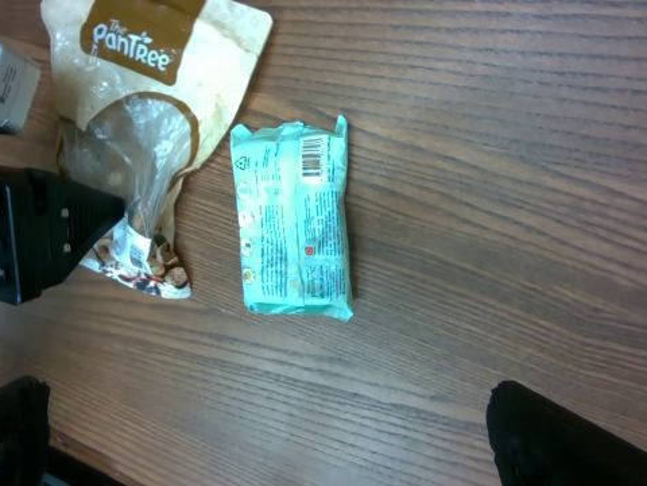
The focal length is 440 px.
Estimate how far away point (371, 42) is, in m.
0.267
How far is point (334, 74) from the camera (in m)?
0.277
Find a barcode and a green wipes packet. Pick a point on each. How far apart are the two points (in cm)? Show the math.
Barcode: at (312, 143), depth: about 26.8 cm
Green wipes packet: at (287, 157), depth: about 27.3 cm
Offset across the image: about 1.7 cm
Depth offset = 27.3 - 26.8 = 0.5 cm
Total distance = sqrt(offset across the image^2 + depth offset^2) = sqrt(1.7^2 + 0.5^2) = 1.8 cm
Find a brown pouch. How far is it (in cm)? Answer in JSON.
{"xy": [155, 58], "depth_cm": 28.6}
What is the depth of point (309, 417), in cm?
33.1
